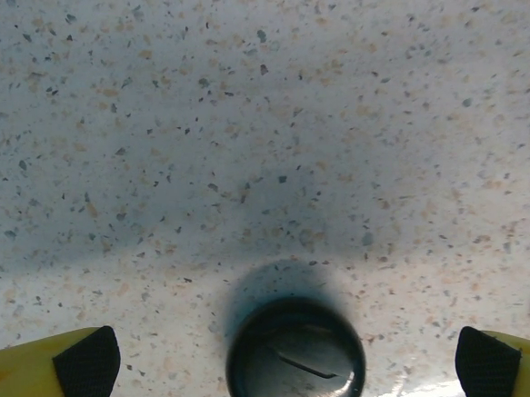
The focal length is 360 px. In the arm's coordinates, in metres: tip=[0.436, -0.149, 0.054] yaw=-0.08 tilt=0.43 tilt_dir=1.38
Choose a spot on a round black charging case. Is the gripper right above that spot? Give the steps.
Round black charging case: pixel (296, 366)
Where the gripper would land: (284, 318)
Offset right in the picture ~ 0.004 m
Offset up in the picture ~ -0.017 m
Picture right, in the arm's axes = (cos(yaw), sin(yaw)) = (cos(-0.08), sin(-0.08)) = (0.997, -0.080)
Picture up, in the arm's axes = (-sin(yaw), cos(yaw)) = (0.080, 0.997)
Move = offset right * picture right + offset up * picture up = 0.004 * (0.997, -0.080) + (-0.017) * (0.080, 0.997) = (0.003, -0.017) m
Target = tip + move = (0.436, -0.149) + (0.003, -0.017) = (0.439, -0.166) m
Distance to move = sqrt(0.003**2 + (-0.017)**2) = 0.017 m
Lined up (within 0.02 m)? 0.017 < 0.02, so yes
